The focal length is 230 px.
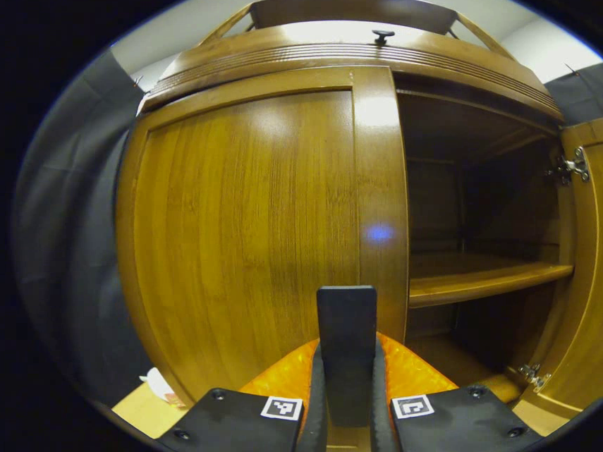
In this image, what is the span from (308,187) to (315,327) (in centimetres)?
11.5

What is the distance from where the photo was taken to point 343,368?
103mm

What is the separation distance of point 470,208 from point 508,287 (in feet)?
1.20

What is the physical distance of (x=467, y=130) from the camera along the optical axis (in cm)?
22.9

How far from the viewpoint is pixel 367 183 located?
0.15 metres

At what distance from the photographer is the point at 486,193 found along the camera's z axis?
0.35 metres

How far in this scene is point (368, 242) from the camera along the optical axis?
0.476 ft

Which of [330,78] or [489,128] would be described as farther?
[489,128]

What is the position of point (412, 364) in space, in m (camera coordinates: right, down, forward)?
(0.052, 0.080, 0.083)

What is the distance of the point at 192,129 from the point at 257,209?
0.12 metres

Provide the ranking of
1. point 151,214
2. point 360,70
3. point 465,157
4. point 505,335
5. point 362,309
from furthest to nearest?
1. point 465,157
2. point 505,335
3. point 151,214
4. point 360,70
5. point 362,309

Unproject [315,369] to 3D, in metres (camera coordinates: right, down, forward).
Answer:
(0.003, 0.081, 0.092)

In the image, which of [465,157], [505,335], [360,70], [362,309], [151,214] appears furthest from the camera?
[465,157]

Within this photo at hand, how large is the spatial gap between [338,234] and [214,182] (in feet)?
0.35

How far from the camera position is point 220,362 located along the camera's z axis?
6.51 inches

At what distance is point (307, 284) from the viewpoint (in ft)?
0.50

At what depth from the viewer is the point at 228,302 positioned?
163mm

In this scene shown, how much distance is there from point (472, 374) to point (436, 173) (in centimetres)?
54.3

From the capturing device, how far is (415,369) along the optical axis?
7.8 cm

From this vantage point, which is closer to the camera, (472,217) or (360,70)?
(360,70)

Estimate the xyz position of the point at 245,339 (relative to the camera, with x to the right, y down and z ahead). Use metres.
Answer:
(-0.050, 0.103, 0.160)

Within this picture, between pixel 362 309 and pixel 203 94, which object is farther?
pixel 203 94

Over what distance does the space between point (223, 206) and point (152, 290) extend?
0.12 m
